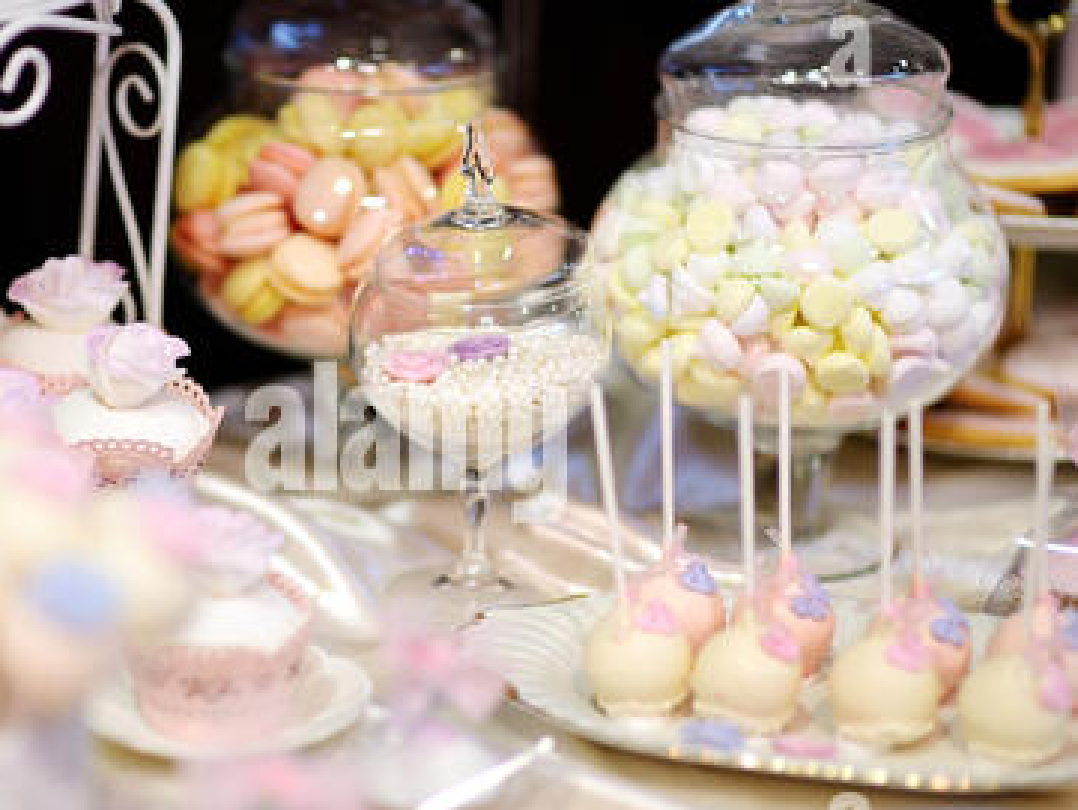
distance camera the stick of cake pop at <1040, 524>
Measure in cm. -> 120.8 centimeters
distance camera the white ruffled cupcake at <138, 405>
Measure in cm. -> 135.7 centimeters
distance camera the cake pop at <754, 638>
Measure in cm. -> 124.5 centimeters
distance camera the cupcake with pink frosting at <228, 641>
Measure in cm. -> 121.7 centimeters
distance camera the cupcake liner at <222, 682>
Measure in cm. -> 122.7 centimeters
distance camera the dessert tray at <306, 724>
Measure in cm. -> 126.1 centimeters
